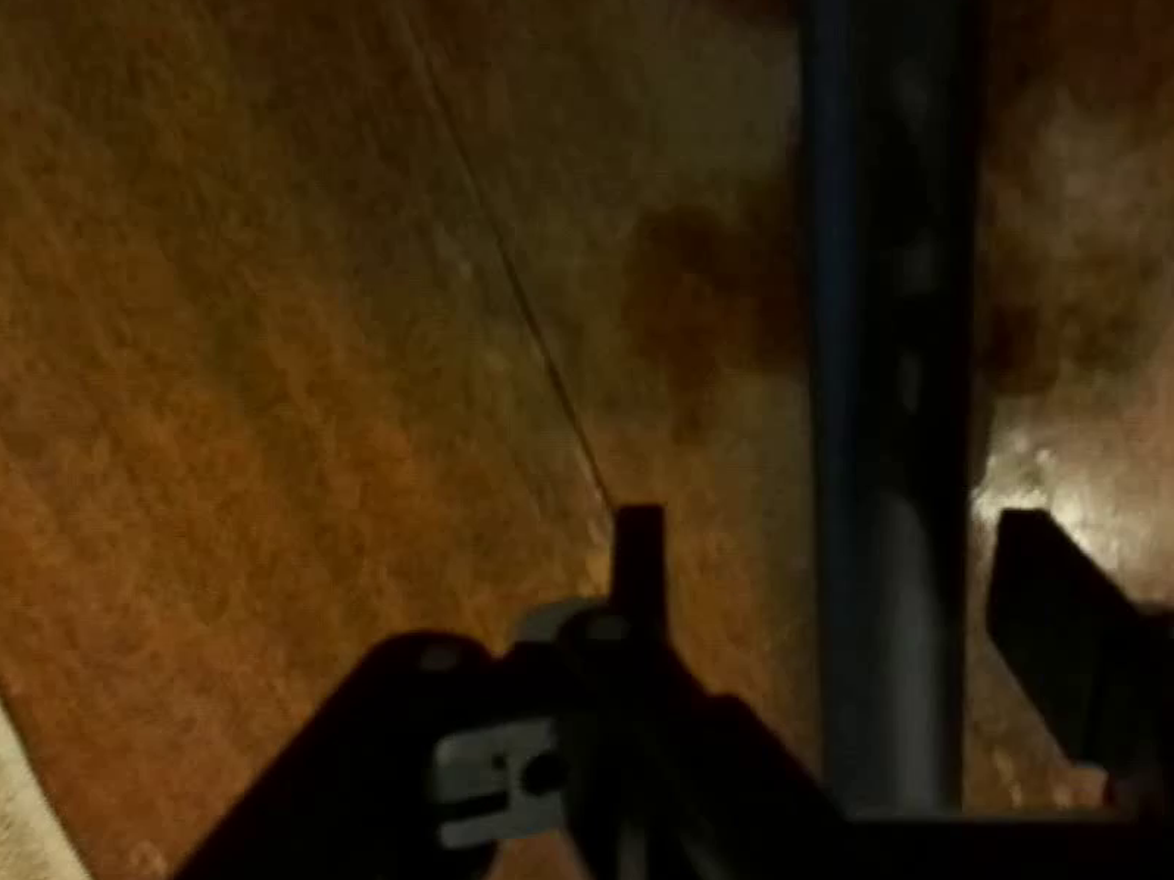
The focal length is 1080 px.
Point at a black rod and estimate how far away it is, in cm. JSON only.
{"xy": [895, 362], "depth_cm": 15.6}
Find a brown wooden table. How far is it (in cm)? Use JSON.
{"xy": [268, 362], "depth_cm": 19.9}
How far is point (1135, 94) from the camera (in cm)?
15.8
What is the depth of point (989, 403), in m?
0.181
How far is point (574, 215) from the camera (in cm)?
17.9
